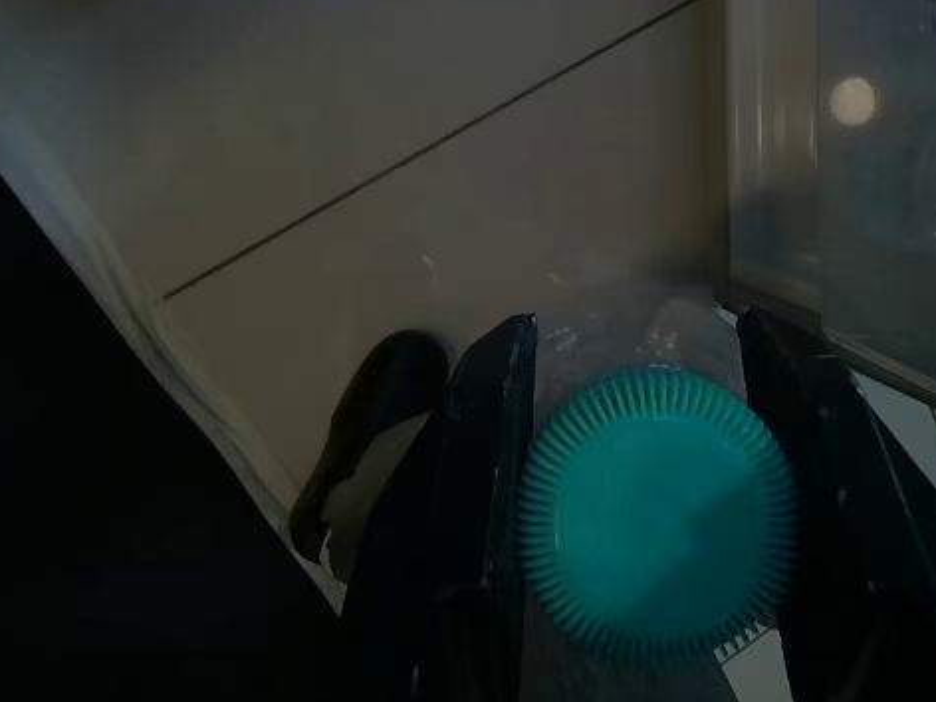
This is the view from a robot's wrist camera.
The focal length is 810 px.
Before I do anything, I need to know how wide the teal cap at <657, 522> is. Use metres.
0.027 metres or so.
